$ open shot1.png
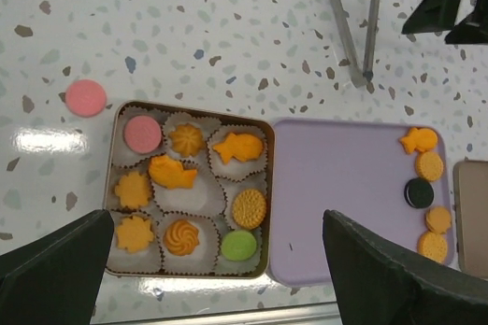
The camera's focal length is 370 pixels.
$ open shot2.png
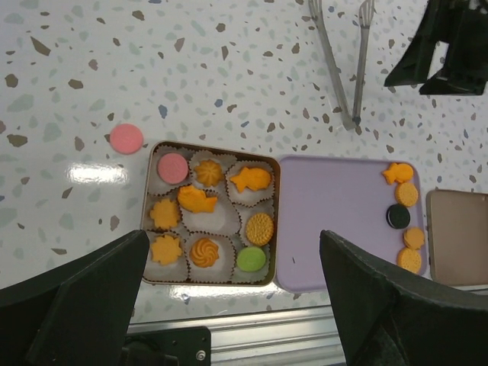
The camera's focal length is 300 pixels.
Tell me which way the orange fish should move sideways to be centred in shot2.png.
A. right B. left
B
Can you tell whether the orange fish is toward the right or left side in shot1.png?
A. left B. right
B
